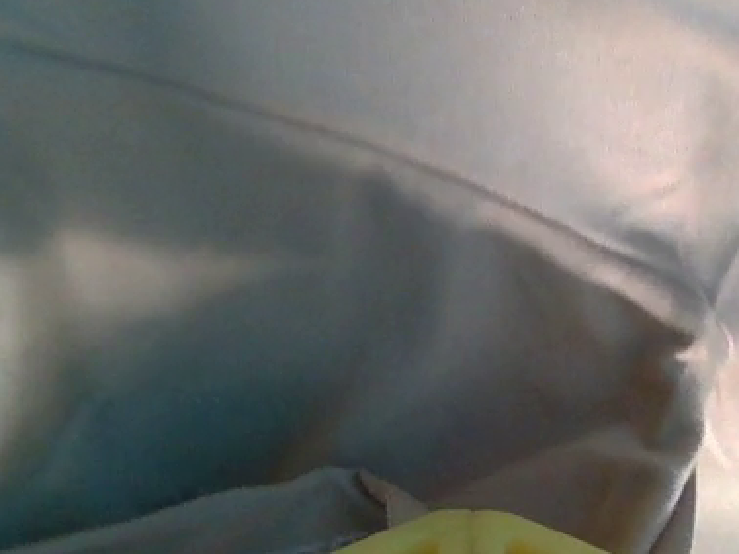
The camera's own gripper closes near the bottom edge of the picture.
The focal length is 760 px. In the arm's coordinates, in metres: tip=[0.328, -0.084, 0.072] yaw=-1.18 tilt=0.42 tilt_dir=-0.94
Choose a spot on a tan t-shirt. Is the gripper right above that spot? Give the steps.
Tan t-shirt: at (483, 292)
Spot straight below the gripper: (346, 345)
Error right in the image ≈ 0.029 m
Error up in the image ≈ 0.007 m
Image right, in the arm's axes = (cos(yaw), sin(yaw)) = (cos(-1.18), sin(-1.18)) = (0.381, -0.925)
Image up, in the arm's axes = (-sin(yaw), cos(yaw)) = (0.925, 0.381)
Move = error right × image right + error up × image up = 0.029 × (0.381, -0.925) + 0.007 × (0.925, 0.381) = (0.018, -0.024) m
Goal = tip + move = (0.328, -0.084) + (0.018, -0.024) = (0.346, -0.108) m
Length of the move = √(0.018² + (-0.024)²) = 0.030 m
Lined up (within 0.02 m)? 0.030 ≥ 0.02, so no
